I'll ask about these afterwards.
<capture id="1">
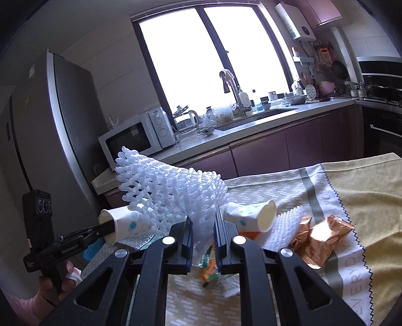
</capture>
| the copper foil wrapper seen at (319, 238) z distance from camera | 168 mm |
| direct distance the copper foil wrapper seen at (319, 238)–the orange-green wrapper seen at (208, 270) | 176 mm |
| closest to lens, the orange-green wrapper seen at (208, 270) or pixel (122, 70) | The orange-green wrapper seen at (208, 270) |
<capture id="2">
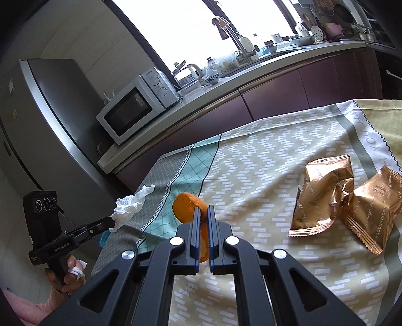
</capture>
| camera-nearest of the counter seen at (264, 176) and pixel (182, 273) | Pixel (182, 273) |
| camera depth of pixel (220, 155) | 324 mm |
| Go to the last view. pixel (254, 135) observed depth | 305 mm |
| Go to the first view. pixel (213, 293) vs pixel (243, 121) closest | Pixel (213, 293) |
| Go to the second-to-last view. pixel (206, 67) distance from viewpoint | 1184 mm |
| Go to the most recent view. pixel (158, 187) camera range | 355 mm |
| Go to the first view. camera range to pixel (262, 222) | 201 mm |
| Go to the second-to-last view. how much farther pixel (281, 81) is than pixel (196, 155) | 588 mm |
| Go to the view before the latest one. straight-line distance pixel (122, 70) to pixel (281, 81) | 1613 mm |
